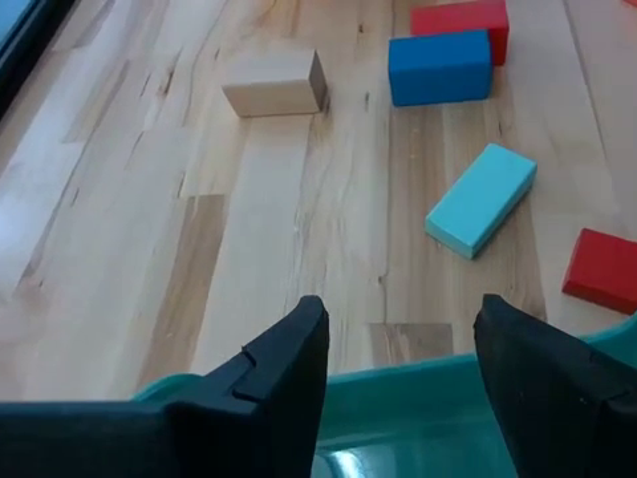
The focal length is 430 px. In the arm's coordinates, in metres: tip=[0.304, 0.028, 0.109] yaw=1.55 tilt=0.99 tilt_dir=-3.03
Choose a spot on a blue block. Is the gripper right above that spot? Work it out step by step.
Blue block: at (441, 64)
Where the gripper would land: (419, 383)
Error right in the picture ≈ 0.026 m
Error up in the picture ≈ 0.183 m
Picture right, in the arm's axes = (cos(yaw), sin(yaw)) = (cos(1.55), sin(1.55)) = (0.021, 1.000)
Picture up, in the arm's axes = (-sin(yaw), cos(yaw)) = (-1.000, 0.021)
Move = error right * picture right + error up * picture up = 0.026 * (0.021, 1.000) + 0.183 * (-1.000, 0.021) = (-0.182, 0.030) m
Goal = tip + move = (0.304, 0.028) + (-0.182, 0.030) = (0.122, 0.058) m
Distance to move = sqrt((-0.182)^2 + 0.030^2) = 0.184 m
Lined up (within 0.02 m)? 0.184 >= 0.02, so no
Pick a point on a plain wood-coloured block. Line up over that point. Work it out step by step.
Plain wood-coloured block: at (275, 85)
Where the gripper would land: (419, 383)
Error right in the picture ≈ -0.077 m
Error up in the picture ≈ 0.191 m
Picture right, in the arm's axes = (cos(yaw), sin(yaw)) = (cos(1.55), sin(1.55)) = (0.021, 1.000)
Picture up, in the arm's axes = (-sin(yaw), cos(yaw)) = (-1.000, 0.021)
Move = error right * picture right + error up * picture up = -0.077 * (0.021, 1.000) + 0.191 * (-1.000, 0.021) = (-0.193, -0.073) m
Goal = tip + move = (0.304, 0.028) + (-0.193, -0.073) = (0.111, -0.045) m
Distance to move = sqrt((-0.193)^2 + (-0.073)^2) = 0.206 m
Lined up to begin with (within 0.02 m)? 0.206 >= 0.02, so no
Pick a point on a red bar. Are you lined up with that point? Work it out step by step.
Red bar: at (473, 20)
Where the gripper would land: (419, 383)
Error right in the picture ≈ 0.050 m
Error up in the picture ≈ 0.218 m
Picture right, in the arm's axes = (cos(yaw), sin(yaw)) = (cos(1.55), sin(1.55)) = (0.021, 1.000)
Picture up, in the arm's axes = (-sin(yaw), cos(yaw)) = (-1.000, 0.021)
Move = error right * picture right + error up * picture up = 0.050 * (0.021, 1.000) + 0.218 * (-1.000, 0.021) = (-0.217, 0.055) m
Goal = tip + move = (0.304, 0.028) + (-0.217, 0.055) = (0.087, 0.083) m
Distance to move = sqrt((-0.217)^2 + 0.055^2) = 0.224 m
Lined up (within 0.02 m)? 0.224 >= 0.02, so no
